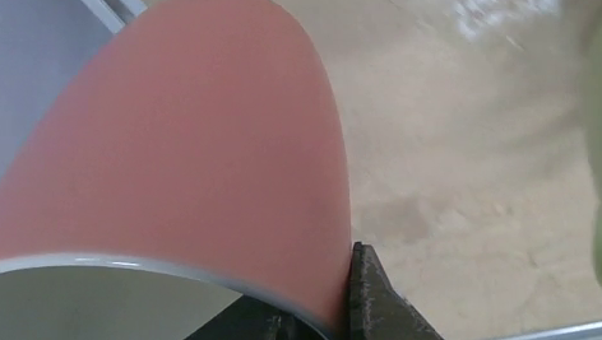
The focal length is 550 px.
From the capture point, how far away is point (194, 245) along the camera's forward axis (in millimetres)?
95

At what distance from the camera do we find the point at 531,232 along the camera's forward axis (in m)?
0.31

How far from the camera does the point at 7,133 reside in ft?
0.83

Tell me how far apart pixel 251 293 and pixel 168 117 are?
41 millimetres

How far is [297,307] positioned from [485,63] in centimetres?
17.7

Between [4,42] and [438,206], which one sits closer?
[4,42]

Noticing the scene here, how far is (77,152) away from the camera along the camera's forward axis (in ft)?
0.36

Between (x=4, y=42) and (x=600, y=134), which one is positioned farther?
(x=4, y=42)

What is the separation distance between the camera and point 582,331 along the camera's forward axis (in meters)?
0.37

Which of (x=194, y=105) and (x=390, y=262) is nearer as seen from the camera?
(x=194, y=105)

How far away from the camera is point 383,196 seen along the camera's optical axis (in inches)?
12.17

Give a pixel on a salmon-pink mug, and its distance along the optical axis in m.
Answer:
[183, 144], 0.110 m

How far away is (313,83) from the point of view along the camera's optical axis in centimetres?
15.4

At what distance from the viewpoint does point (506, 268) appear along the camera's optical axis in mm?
336

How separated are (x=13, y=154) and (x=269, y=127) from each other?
0.576ft

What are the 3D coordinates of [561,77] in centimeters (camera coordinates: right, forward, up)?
(11.6, 23.2, 4.2)

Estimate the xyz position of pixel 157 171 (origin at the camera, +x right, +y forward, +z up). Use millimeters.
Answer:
(-26, 104, 0)
